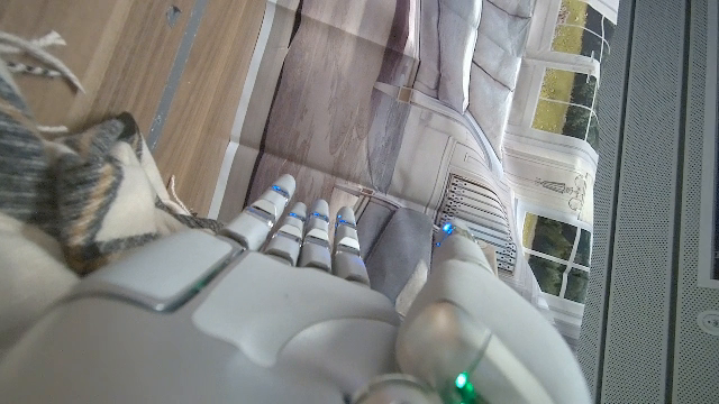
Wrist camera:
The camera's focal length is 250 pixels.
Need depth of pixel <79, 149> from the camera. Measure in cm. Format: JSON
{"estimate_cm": 12.5}
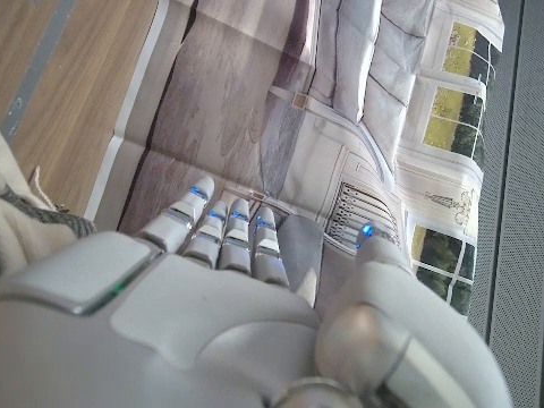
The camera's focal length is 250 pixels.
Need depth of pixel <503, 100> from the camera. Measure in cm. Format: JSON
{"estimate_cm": 131.2}
